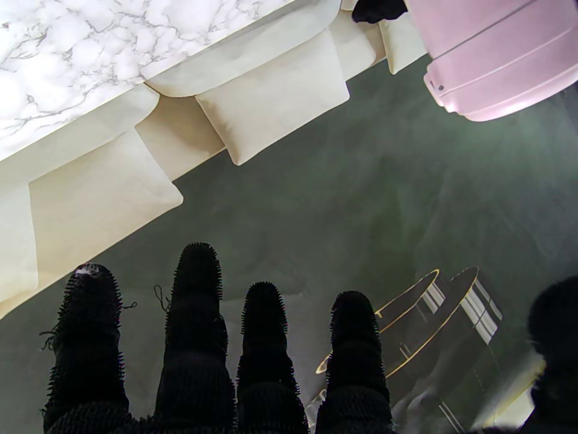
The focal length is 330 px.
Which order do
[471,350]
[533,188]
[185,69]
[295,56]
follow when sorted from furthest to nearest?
[533,188], [471,350], [295,56], [185,69]

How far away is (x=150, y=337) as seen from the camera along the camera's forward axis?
20.81 inches

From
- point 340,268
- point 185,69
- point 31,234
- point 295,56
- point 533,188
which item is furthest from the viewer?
point 533,188

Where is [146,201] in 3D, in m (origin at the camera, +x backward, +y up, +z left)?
(-0.542, 0.027, 0.243)

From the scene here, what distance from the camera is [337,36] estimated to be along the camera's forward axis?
71.1 centimetres

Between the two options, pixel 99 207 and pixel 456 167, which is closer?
pixel 99 207

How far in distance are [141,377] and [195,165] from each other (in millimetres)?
372

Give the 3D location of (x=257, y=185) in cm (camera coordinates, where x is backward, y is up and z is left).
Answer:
(-64.9, 6.1, 6.4)

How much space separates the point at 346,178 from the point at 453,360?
1.584ft

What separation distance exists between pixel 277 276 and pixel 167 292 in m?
0.219

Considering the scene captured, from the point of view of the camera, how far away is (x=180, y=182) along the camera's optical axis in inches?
22.57

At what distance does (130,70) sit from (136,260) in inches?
11.81

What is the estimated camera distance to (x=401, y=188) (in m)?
0.813

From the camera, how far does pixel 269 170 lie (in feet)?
2.178

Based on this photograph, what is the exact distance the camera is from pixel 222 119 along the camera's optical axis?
0.613 m

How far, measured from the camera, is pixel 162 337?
0.537 m

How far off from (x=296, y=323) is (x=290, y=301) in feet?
0.161

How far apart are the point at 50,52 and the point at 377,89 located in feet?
2.212

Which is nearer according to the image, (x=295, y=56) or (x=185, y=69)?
(x=185, y=69)

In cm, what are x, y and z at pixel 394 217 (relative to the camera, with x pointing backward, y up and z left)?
(-79.9, -0.3, -24.5)

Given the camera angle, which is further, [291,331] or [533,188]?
[533,188]

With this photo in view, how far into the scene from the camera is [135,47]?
12.56 inches

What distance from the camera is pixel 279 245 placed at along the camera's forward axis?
67.0 cm
